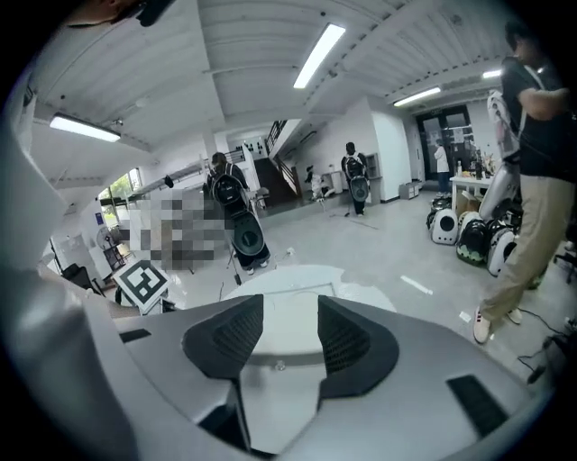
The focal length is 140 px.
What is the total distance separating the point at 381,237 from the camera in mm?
1731

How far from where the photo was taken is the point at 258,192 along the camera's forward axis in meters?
4.568

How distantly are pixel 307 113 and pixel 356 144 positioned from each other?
60.02 inches

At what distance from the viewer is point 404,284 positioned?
3.101 ft

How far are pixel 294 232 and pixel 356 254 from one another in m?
1.357

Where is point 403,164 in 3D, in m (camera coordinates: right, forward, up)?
(3.099, 2.903, 1.804)

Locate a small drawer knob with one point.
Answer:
[280,366]

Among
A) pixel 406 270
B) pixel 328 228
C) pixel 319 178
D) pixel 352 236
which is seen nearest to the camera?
pixel 406 270

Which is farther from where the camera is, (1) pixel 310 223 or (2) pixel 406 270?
(1) pixel 310 223

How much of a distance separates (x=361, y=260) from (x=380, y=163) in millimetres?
2715

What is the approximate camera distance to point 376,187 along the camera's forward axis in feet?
9.831

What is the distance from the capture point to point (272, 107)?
2508mm

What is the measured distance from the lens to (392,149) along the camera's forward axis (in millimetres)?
2726

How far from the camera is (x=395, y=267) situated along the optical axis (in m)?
1.160

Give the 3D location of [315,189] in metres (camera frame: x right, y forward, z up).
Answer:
(0.797, 4.212, 1.282)

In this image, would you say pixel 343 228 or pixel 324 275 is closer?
pixel 324 275

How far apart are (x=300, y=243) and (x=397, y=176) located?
3191mm

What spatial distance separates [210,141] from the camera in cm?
241.3
